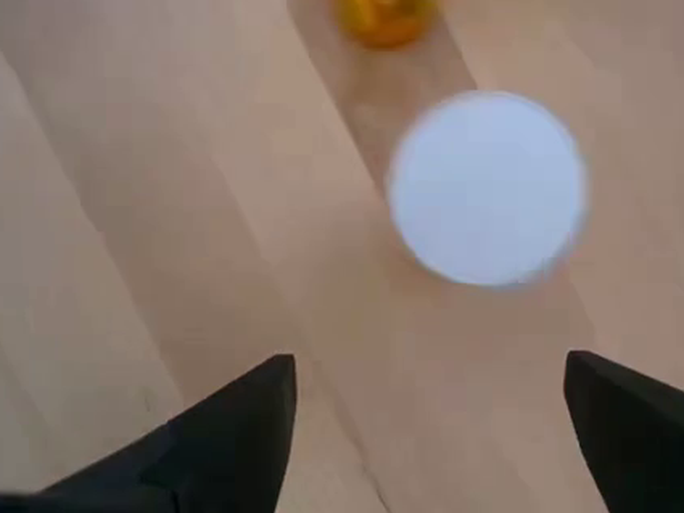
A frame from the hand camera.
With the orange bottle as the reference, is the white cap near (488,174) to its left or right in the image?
Right
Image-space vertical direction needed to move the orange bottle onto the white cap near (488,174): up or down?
Down
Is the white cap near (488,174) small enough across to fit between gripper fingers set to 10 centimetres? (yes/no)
Yes
